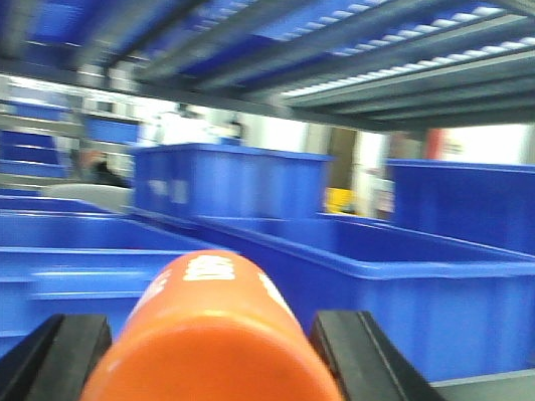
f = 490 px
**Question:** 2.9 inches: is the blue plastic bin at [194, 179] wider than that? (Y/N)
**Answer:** Y

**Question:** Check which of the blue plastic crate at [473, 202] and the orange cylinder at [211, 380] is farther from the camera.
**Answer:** The blue plastic crate, it's more distant.

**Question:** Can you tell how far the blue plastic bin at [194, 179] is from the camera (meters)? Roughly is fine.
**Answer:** That's 1.00 meters.

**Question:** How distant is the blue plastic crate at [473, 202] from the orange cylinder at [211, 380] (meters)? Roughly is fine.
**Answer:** Best guess: 1.02 meters.

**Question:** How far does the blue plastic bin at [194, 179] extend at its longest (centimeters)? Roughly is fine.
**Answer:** About 47 centimeters, I think.

